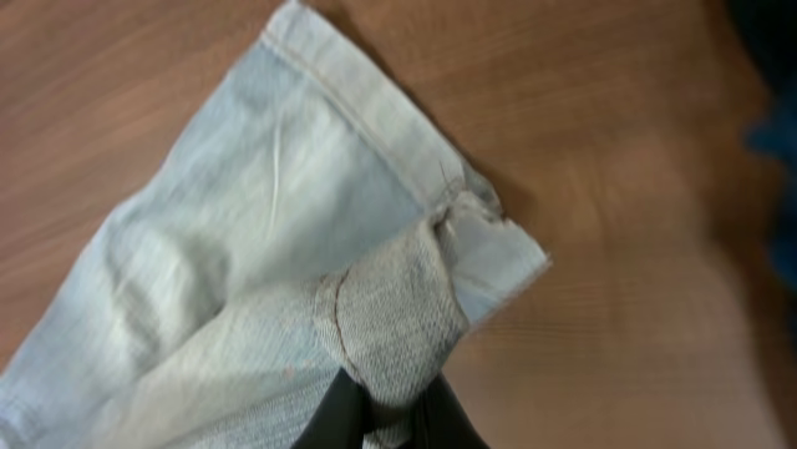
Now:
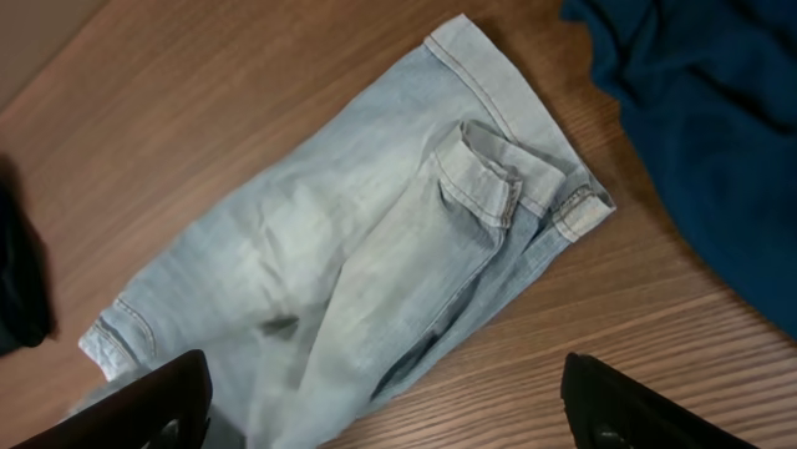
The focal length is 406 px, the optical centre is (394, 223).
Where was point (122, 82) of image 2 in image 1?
[94, 47]
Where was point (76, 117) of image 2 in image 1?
[34, 75]
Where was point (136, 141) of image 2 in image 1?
[98, 128]
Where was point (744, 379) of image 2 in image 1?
out of view
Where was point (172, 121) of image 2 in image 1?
[145, 116]
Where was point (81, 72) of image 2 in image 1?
[48, 19]
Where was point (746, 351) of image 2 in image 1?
out of view
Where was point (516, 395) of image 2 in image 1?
out of view
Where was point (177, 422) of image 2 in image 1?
on the gripper
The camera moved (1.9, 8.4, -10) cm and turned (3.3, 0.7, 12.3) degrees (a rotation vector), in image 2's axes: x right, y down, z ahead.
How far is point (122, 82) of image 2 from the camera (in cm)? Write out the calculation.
In image 1: (94, 47)
Lens distortion: small
Without the rotation = (94, 47) rotated by (-3.3, -0.7, -12.3) degrees = (64, 140)
Shift in x = 64 - 122 = -58 px
Pixels from centre = 64 - 394 = -330 px
Depth = (focal length × move right - pixels from centre × move ahead) / shift = (406 × 1.9 - (-330) × (-10)) / (-58) = (771.4 - 3300) / (-58) = -2528.6 / (-58) = 43.6 cm
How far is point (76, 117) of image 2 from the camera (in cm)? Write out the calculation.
In image 1: (34, 75)
Lens distortion: small
Without the rotation = (34, 75) rotated by (-3.3, -0.7, -12.3) degrees = (9, 179)
Shift in x = 9 - 76 = -67 px
Pixels from centre = 9 - 394 = -385 px
Depth = (focal length × move right - pixels from centre × move ahead) / shift = (406 × 1.9 - (-385) × (-10)) / (-67) = (771.4 - 3850) / (-67) = -3078.6 / (-67) = 45.9 cm
